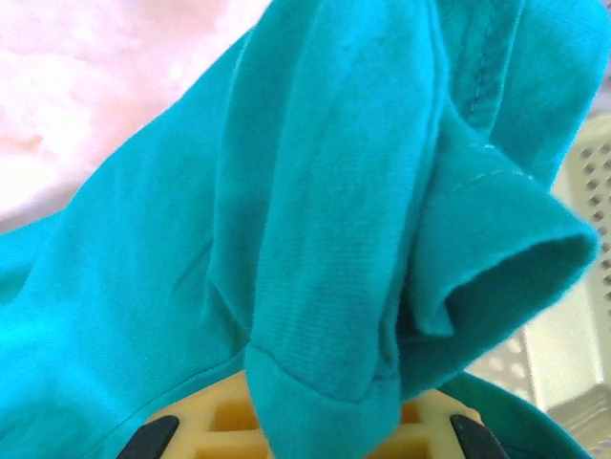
Can you tell me whether the spot at pixel (139, 117) or the spot at pixel (574, 425) is closer to the camera?
[A] the spot at pixel (139, 117)
[B] the spot at pixel (574, 425)
Answer:
A
Can you tell me whether the spot at pixel (100, 87) or the spot at pixel (527, 345) is closer to the camera?
[A] the spot at pixel (527, 345)
[B] the spot at pixel (100, 87)
Answer:
B
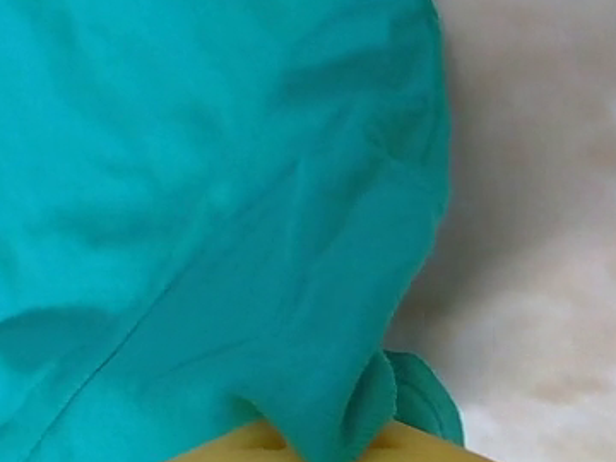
Can you tell me whether the spot at pixel (373, 171) or the spot at pixel (96, 339) is closer to the camera?
[A] the spot at pixel (373, 171)
[B] the spot at pixel (96, 339)
Answer:
A
Can you tell me whether the spot at pixel (120, 331) or the spot at pixel (416, 233) is closer to the camera?
[A] the spot at pixel (416, 233)
[B] the spot at pixel (120, 331)
Answer:
A
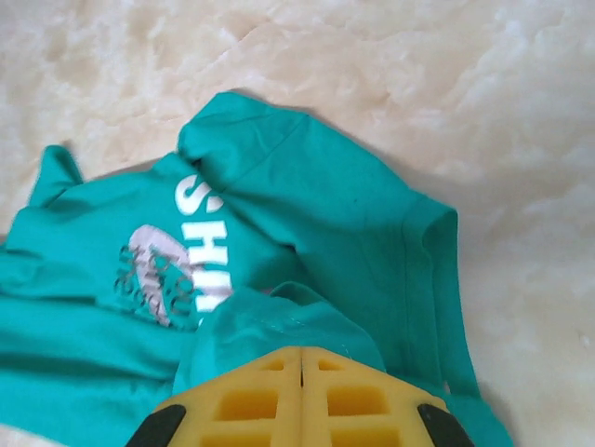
Can you tell me whether the spot at pixel (188, 321) or the spot at pixel (591, 268) is closer to the camera?
[A] the spot at pixel (188, 321)
[B] the spot at pixel (591, 268)
Answer:
B
Can you tell me whether the spot at pixel (230, 109) or the spot at pixel (390, 182) is closer to the camera?
[A] the spot at pixel (230, 109)
[B] the spot at pixel (390, 182)
Answer:
B
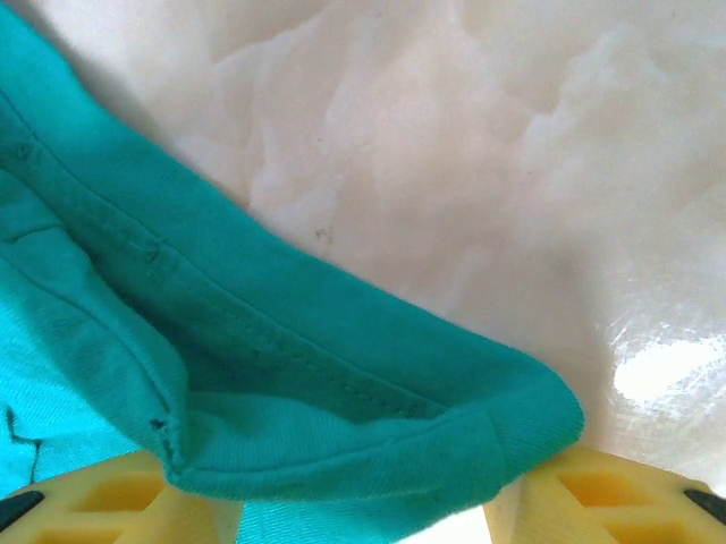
Can you tell me whether the spot at pixel (258, 260) or the spot at pixel (114, 493) is closer to the camera?
[A] the spot at pixel (114, 493)
[B] the spot at pixel (258, 260)
Answer:
A
Can you tell me whether the spot at pixel (60, 436) or the spot at pixel (546, 28) is closer to the camera?
[A] the spot at pixel (60, 436)
[B] the spot at pixel (546, 28)
Answer:
B
